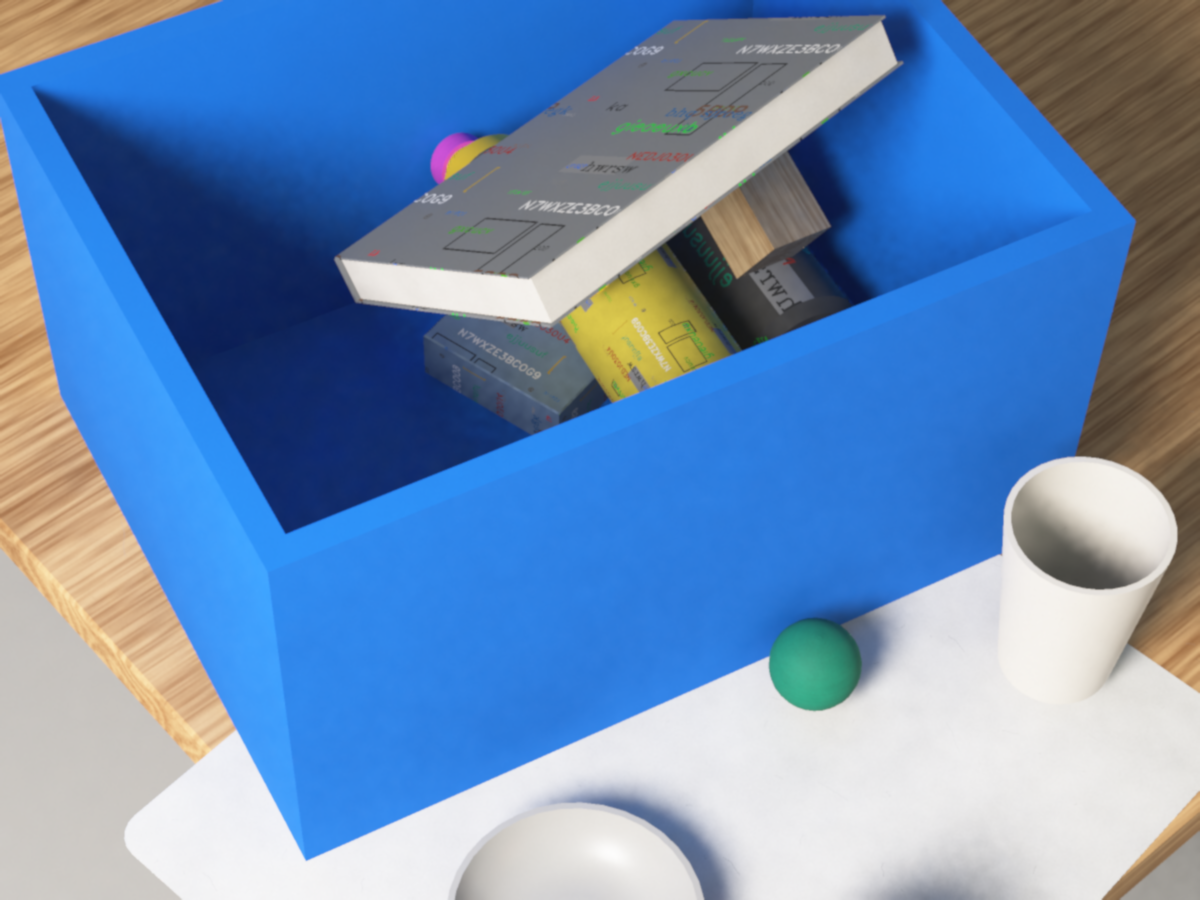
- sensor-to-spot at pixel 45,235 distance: 1.2 metres
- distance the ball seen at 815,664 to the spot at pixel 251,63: 0.4 metres
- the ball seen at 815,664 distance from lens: 1.2 metres
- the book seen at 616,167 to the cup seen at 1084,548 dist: 0.3 metres
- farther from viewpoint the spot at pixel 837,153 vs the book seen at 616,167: the spot at pixel 837,153
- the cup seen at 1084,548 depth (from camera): 1.2 metres
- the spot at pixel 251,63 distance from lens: 1.2 metres
